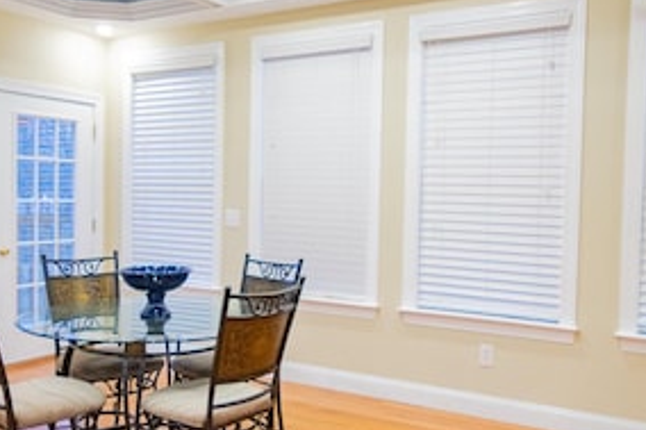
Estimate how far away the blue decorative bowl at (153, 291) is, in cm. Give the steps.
Endpoints: (120, 274), (190, 274)
Physical size: about 34.5 cm
Size in the image = 190 - 120 = 70 px
Focal length: about 660 px
Distance from the camera = focal length * physical size / size in the image = 660 * 34.5 / 70 = 325.3 cm
